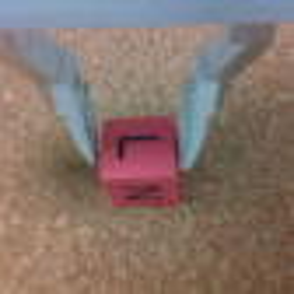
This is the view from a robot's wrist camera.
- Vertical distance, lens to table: 19 cm.
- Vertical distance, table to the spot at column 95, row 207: 0 cm.
